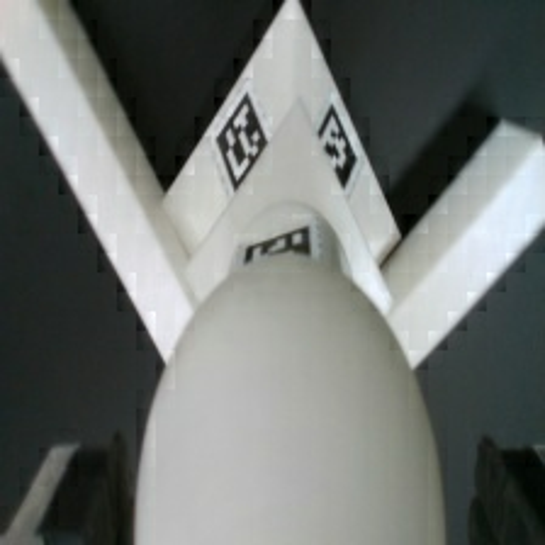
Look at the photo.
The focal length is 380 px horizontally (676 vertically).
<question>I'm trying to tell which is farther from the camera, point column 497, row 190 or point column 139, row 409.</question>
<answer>Point column 139, row 409.</answer>
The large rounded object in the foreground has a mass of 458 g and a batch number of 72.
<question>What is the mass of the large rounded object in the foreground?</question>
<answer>The mass of the large rounded object is 458 g.</answer>
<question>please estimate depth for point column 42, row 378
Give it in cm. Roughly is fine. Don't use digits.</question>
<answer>Twenty-one centimetres.</answer>
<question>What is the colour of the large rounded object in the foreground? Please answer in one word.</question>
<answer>White</answer>
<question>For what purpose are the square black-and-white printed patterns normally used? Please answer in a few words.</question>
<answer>Visual tracking and position detection</answer>
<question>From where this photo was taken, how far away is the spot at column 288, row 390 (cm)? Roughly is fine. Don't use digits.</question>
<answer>Six centimetres.</answer>
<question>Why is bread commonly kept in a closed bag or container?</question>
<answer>Bread is kept in a closed bag or container to prevent it from drying out and becoming stale.</answer>
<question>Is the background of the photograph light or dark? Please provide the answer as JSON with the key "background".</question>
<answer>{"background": "dark"}</answer>
